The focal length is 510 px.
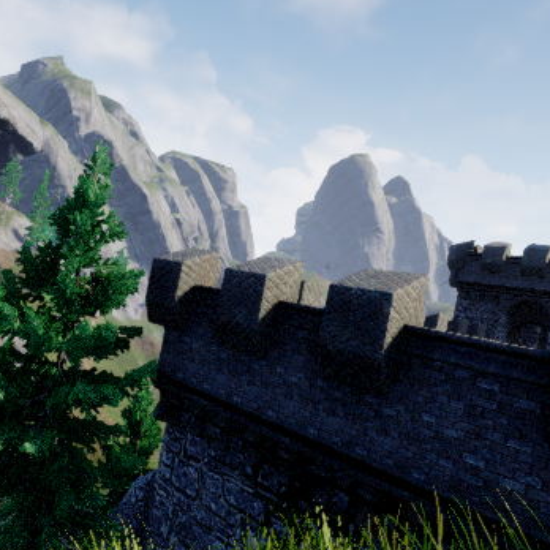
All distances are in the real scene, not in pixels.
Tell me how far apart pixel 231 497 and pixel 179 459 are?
6.90 ft

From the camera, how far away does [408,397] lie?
9054 millimetres

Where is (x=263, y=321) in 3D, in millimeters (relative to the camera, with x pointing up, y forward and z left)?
(-1043, 11050, 314)

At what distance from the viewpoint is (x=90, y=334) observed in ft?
35.4

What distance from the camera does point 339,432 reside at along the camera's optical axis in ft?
32.2

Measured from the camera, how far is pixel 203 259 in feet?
44.2

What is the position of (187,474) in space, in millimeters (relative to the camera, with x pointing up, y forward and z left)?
(-5299, 13031, 2361)

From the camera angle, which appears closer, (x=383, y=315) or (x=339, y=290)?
(x=383, y=315)

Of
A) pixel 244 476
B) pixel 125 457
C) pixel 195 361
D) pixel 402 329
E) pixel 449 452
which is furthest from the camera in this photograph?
pixel 125 457

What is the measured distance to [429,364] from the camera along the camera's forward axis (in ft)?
29.3

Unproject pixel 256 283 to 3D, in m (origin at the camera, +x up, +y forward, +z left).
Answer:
(-0.22, 11.12, 0.45)

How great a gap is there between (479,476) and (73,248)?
31.6 ft

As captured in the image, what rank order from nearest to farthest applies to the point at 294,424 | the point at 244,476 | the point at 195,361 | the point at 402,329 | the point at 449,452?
the point at 449,452
the point at 402,329
the point at 294,424
the point at 244,476
the point at 195,361

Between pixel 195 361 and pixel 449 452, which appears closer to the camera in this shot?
pixel 449 452

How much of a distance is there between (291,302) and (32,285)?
6.51 m

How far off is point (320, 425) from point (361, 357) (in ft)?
6.13

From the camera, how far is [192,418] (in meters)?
13.3

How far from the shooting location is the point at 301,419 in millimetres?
10416

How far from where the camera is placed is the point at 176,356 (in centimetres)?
1333

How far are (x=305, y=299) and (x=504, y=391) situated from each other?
43.3 feet

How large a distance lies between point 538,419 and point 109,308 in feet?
30.2

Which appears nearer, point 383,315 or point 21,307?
point 383,315

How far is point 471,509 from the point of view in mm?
8063
